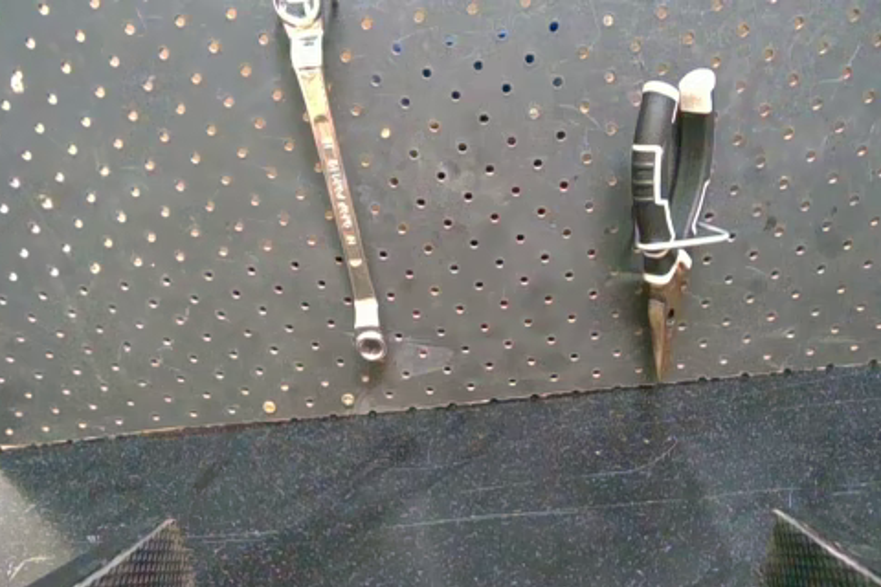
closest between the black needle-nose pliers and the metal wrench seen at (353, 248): the black needle-nose pliers
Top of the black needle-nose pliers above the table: 6.9 inches
